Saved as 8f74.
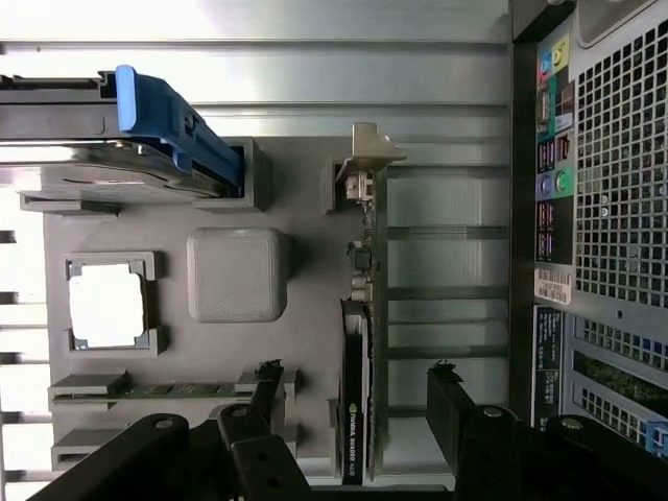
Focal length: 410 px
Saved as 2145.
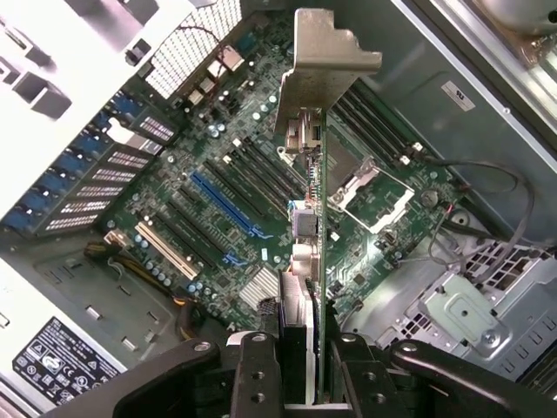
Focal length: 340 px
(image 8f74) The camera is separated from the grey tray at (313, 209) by 261mm.
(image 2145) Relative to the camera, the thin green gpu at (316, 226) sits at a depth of 136mm.
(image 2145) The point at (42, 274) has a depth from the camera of 262mm.
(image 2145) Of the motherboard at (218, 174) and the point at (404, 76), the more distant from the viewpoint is the motherboard at (218, 174).
